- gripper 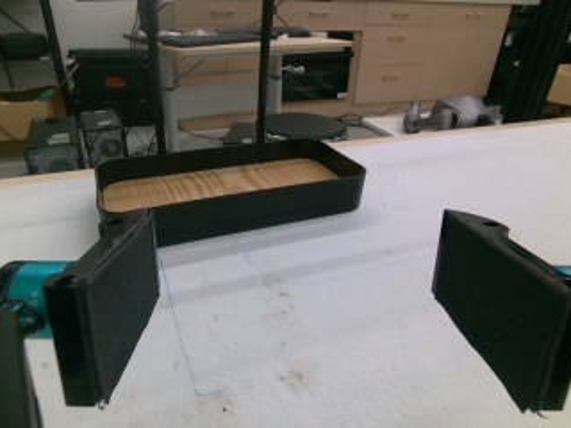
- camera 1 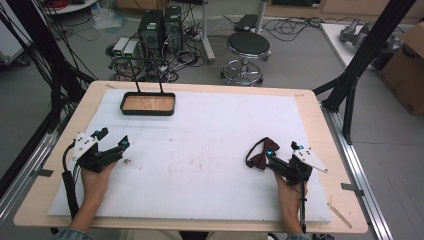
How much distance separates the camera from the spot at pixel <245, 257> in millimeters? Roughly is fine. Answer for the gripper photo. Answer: 257 millimeters
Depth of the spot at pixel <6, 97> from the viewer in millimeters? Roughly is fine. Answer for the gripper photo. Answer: 2209 millimeters
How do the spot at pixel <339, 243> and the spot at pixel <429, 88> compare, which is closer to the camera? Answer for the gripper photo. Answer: the spot at pixel <339, 243>
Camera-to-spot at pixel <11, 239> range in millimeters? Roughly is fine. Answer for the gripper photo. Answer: 260 millimeters
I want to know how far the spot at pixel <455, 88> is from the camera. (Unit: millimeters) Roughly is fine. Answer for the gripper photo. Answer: 3180 millimeters
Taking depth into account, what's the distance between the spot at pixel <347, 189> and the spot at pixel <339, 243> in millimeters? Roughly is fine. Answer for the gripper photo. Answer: 51 millimeters
